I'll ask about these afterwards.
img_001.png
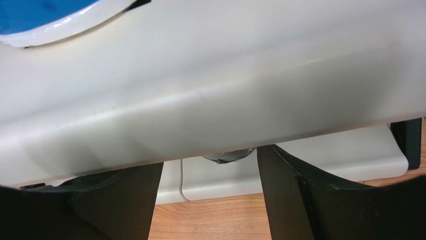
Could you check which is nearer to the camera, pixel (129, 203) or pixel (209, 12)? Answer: Should be pixel (209, 12).
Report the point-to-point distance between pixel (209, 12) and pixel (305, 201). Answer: Best guess: 0.07 meters.
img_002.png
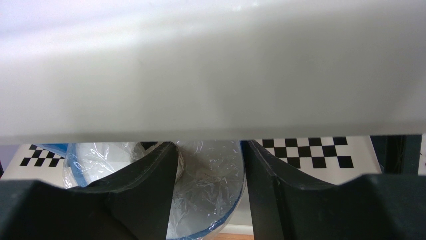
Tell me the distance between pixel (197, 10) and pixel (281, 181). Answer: About 0.06 meters apart.
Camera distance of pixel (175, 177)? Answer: Pixel (175, 177) sits about 0.14 meters away.
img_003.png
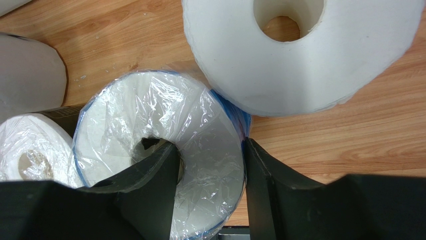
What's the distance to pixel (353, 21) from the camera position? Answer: Approximately 0.10 meters.
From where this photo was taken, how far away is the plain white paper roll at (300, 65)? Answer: 0.11 meters.
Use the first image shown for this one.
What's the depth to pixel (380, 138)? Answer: The camera is 0.21 meters from pixel (380, 138).
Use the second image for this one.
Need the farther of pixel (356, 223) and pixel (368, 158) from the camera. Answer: Pixel (368, 158) is further away.
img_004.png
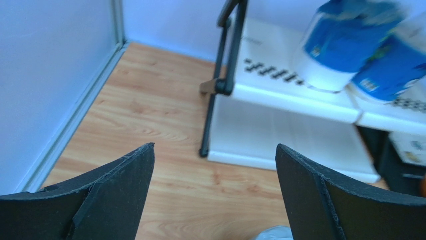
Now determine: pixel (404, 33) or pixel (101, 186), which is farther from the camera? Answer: Pixel (404, 33).
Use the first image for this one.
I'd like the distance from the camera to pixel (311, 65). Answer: 0.05 meters or so.
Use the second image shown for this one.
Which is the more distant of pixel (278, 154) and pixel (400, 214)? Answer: Pixel (278, 154).
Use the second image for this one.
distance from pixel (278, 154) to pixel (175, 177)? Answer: Roughly 0.13 meters.
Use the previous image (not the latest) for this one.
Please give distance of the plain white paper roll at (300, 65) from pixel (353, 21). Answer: 0.03 meters
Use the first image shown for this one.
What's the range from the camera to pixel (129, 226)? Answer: It's roughly 0.09 meters from the lens.
